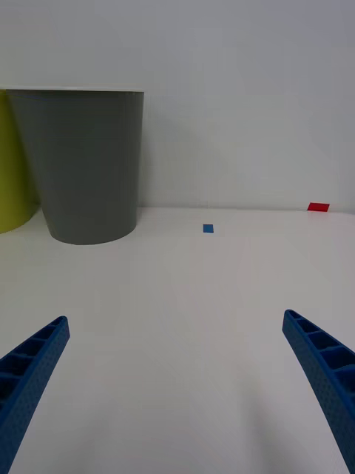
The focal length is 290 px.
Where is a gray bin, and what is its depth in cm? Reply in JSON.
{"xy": [85, 163], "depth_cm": 40.8}
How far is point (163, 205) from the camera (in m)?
0.644
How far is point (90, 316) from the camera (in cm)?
32.4
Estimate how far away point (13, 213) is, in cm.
51.6
